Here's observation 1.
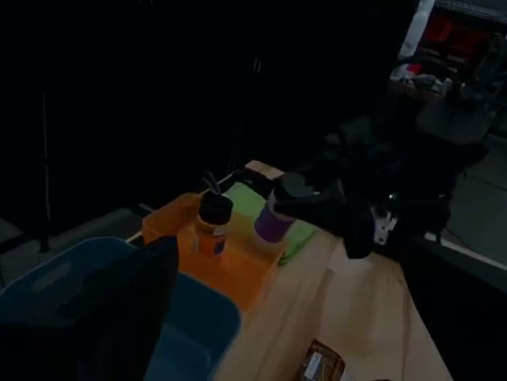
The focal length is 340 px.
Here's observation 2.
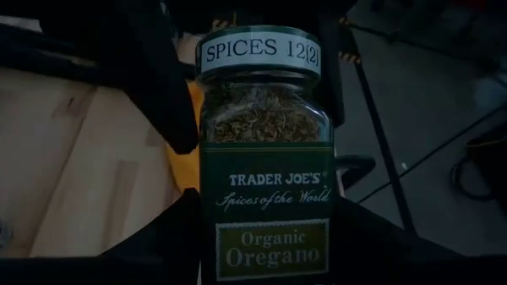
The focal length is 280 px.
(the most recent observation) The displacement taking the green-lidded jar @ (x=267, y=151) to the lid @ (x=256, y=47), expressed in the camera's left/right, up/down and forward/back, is 0.3 centimetres to the left, 3.1 centimetres up and 0.1 centimetres back.
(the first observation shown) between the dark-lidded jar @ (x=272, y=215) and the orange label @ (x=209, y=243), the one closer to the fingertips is the dark-lidded jar.
